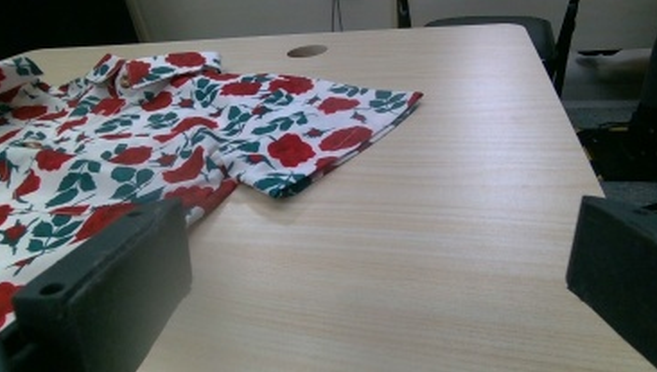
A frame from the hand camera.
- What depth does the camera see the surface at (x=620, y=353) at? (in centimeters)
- 12.7 centimetres.
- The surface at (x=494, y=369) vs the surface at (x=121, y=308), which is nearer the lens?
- The surface at (x=121, y=308).
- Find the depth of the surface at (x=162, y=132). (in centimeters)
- 32.2 centimetres.
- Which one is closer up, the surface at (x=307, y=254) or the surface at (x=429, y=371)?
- The surface at (x=429, y=371).
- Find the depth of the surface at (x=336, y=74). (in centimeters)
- 38.9 centimetres.
